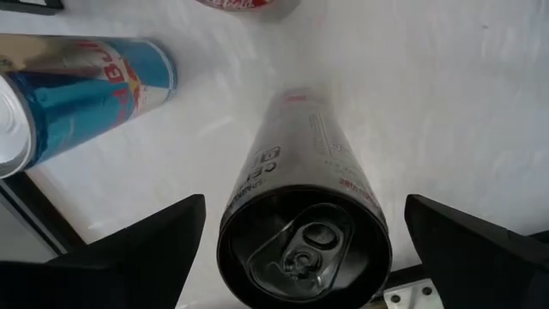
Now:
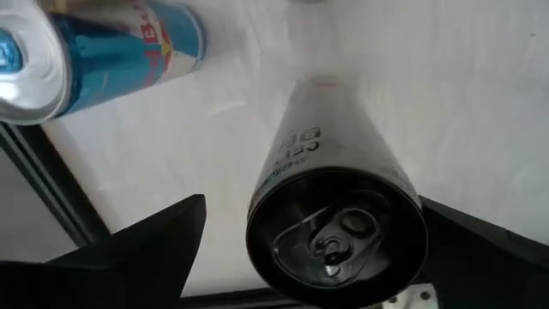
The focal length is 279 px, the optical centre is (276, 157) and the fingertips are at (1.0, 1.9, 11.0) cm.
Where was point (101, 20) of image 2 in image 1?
[61, 69]
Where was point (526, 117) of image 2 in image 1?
[496, 102]
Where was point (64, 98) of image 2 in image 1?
[31, 149]
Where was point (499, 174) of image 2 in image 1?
[483, 162]
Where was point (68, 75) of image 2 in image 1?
[31, 127]
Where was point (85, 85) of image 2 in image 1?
[51, 134]
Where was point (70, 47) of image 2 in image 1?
[29, 101]
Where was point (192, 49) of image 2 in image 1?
[162, 81]
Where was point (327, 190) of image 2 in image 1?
[290, 206]
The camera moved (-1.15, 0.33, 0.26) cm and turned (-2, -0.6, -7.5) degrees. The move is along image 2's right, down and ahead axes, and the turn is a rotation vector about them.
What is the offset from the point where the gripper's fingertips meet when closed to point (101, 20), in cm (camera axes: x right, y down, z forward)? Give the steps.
Same point in image 1: (61, 69)
Lens distortion: small
With the camera's turn undone = (61, 69) rotated by (2, 0.6, 7.5) degrees = (77, 31)
Disparity in x = 77 - 101 = -24 px
Pixels from centre = 77 - 276 = -199 px
Depth = (focal length * move right - pixels from centre * move ahead) / disparity = (279 * (-1.15) - (-199) * 0.26) / (-24) = (-320.85 - (-51.74)) / (-24) = -269.11 / (-24) = 11.2 cm
Right of the camera = (x - centre x) * depth / focal length = (101 - 276) * 11.2 / 279 = -7.0 cm
Down from the camera = (y - centre y) * depth / focal length = (20 - 157) * 11.2 / 279 = -5.5 cm
From the fingertips = (right, down, depth) - fingertips = (-7.0, -5.5, 11.2) - (1.0, 1.9, 11.0) = (-8.0, -7.4, 0.2) cm
Would the fingertips close on that exact spot? no
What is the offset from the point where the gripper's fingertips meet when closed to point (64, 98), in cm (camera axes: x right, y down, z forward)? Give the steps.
Same point in image 1: (31, 149)
Lens distortion: small
With the camera's turn undone = (31, 149) rotated by (2, 0.6, 7.5) degrees = (39, 108)
Disparity in x = 39 - 64 = -25 px
Pixels from centre = 39 - 276 = -237 px
Depth = (focal length * move right - pixels from centre * move ahead) / disparity = (279 * (-1.15) - (-237) * 0.26) / (-25) = (-320.85 - (-61.62)) / (-25) = -259.23 / (-25) = 10.4 cm
Right of the camera = (x - centre x) * depth / focal length = (64 - 276) * 10.4 / 279 = -7.9 cm
Down from the camera = (y - centre y) * depth / focal length = (98 - 157) * 10.4 / 279 = -2.2 cm
From the fingertips = (right, down, depth) - fingertips = (-7.9, -2.2, 10.4) - (1.0, 1.9, 11.0) = (-8.9, -4.1, -0.6) cm
Would the fingertips close on that exact spot? no
